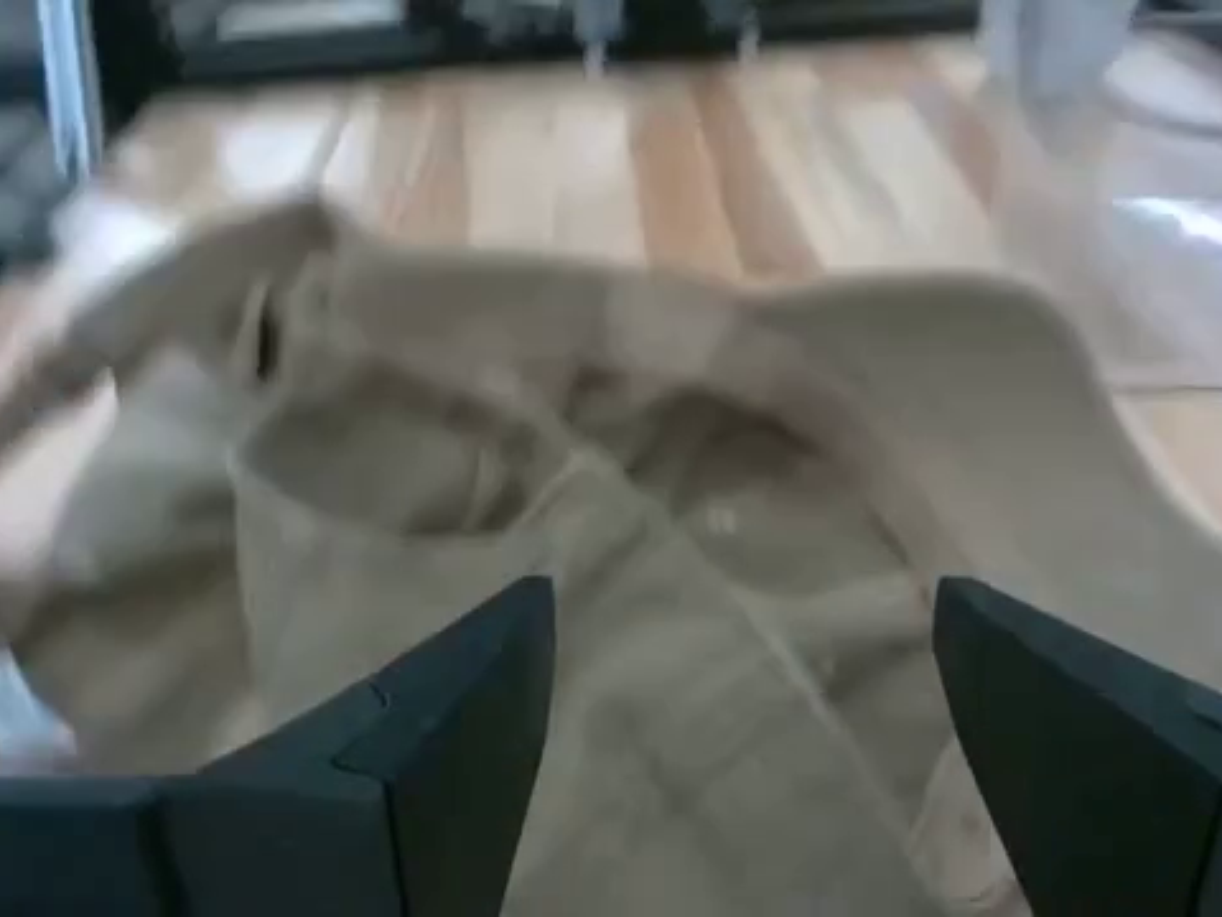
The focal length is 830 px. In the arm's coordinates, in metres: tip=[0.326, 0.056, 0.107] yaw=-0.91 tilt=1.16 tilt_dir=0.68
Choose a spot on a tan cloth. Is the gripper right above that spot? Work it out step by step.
Tan cloth: at (428, 424)
Where the gripper would land: (726, 911)
Gap right in the image ~ -0.079 m
Gap up in the image ~ 0.107 m
Image right, in the arm's axes = (cos(yaw), sin(yaw)) = (cos(-0.91), sin(-0.91)) = (0.614, -0.790)
Image up, in the arm's axes = (-sin(yaw), cos(yaw)) = (0.790, 0.614)
Move = gap right * image right + gap up * image up = -0.079 * (0.614, -0.790) + 0.107 * (0.790, 0.614) = (0.036, 0.128) m
Goal = tip + move = (0.326, 0.056) + (0.036, 0.128) = (0.362, 0.184) m
Length of the move = sqrt(0.036**2 + 0.128**2) = 0.133 m
Lined up (within 0.02 m)? 0.133 >= 0.02, so no
